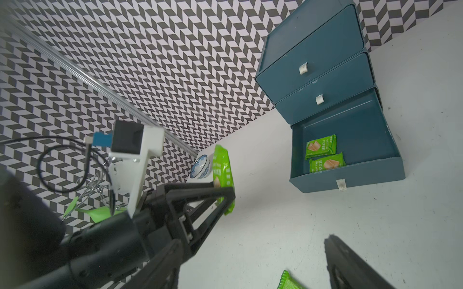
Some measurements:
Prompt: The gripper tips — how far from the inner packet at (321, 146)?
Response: 0.343 m

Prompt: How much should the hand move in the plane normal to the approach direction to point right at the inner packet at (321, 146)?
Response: right by 0.182 m, then down by 0.074 m

